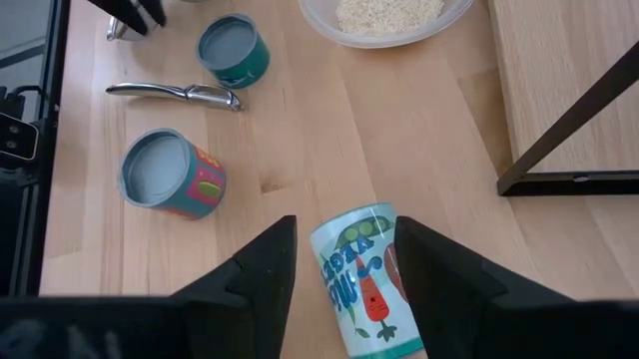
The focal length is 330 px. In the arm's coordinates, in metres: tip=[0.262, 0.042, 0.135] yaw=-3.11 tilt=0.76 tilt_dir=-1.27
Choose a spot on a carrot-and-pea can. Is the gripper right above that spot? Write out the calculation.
Carrot-and-pea can: pixel (351, 240)
Spot straight below the gripper: (374, 263)
Offset right in the image ~ -0.013 m
Offset up in the image ~ 0.013 m
Image right, in the arm's axes = (cos(yaw), sin(yaw)) = (cos(-3.11), sin(-3.11)) = (-1.000, -0.032)
Image up, in the arm's axes = (-sin(yaw), cos(yaw)) = (0.032, -1.000)
Move = offset right * image right + offset up * image up = -0.013 * (-1.000, -0.032) + 0.013 * (0.032, -1.000) = (0.013, -0.013) m
Target = tip + move = (0.262, 0.042) + (0.013, -0.013) = (0.275, 0.029) m
Distance to move = sqrt(0.013**2 + (-0.013)**2) = 0.018 m
Lined up (within 0.02 m)? 0.018 < 0.02, so yes
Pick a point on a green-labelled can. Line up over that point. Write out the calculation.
Green-labelled can: pixel (232, 50)
Spot straight below the gripper: (374, 263)
Offset right in the image ~ -0.125 m
Offset up in the image ~ 0.203 m
Image right, in the arm's axes = (cos(yaw), sin(yaw)) = (cos(-3.11), sin(-3.11)) = (-1.000, -0.032)
Image up, in the arm's axes = (-sin(yaw), cos(yaw)) = (0.032, -1.000)
Move = offset right * image right + offset up * image up = -0.125 * (-1.000, -0.032) + 0.203 * (0.032, -1.000) = (0.131, -0.199) m
Target = tip + move = (0.262, 0.042) + (0.131, -0.199) = (0.393, -0.157) m
Distance to move = sqrt(0.131**2 + (-0.199)**2) = 0.238 m
Lined up to begin with (within 0.02 m)? 0.238 >= 0.02, so no
